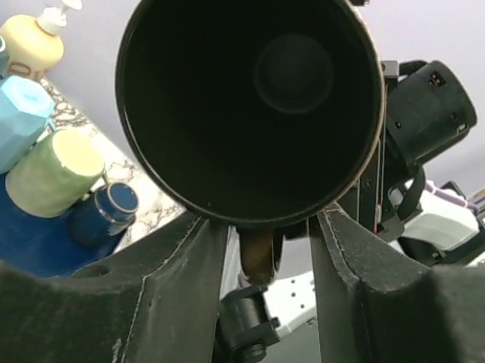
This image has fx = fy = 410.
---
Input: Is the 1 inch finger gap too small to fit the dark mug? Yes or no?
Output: yes
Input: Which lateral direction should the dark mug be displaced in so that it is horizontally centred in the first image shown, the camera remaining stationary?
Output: right
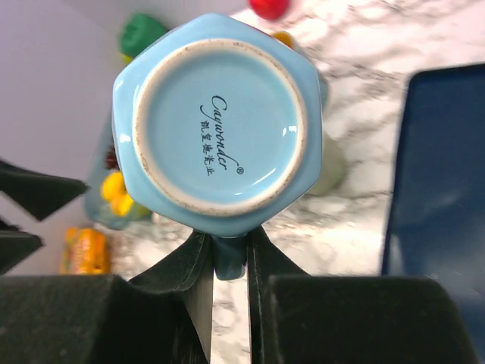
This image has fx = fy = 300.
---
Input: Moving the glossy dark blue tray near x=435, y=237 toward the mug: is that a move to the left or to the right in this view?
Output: left
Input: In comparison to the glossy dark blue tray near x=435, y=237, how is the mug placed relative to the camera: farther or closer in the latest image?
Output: closer
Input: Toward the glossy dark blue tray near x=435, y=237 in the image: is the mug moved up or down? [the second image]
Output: down
